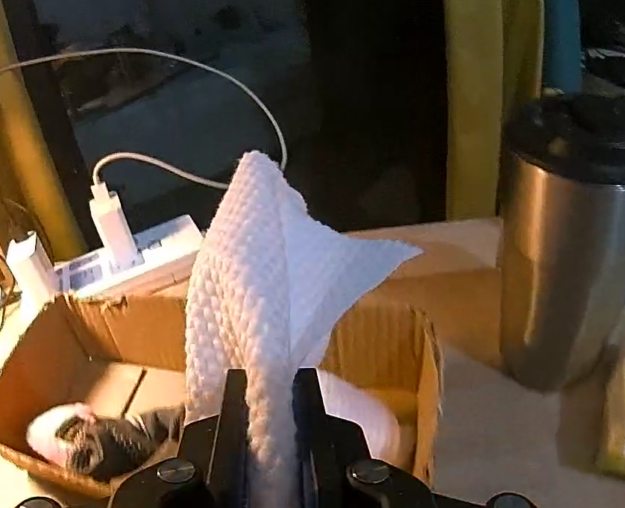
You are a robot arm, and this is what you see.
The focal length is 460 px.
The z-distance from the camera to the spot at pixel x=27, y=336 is 27 centimeters.
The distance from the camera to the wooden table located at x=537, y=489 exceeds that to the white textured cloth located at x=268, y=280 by 9 centimeters.
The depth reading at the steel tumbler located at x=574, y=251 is 20 centimeters.
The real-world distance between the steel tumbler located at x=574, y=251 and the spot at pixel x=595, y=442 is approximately 12 centimeters.
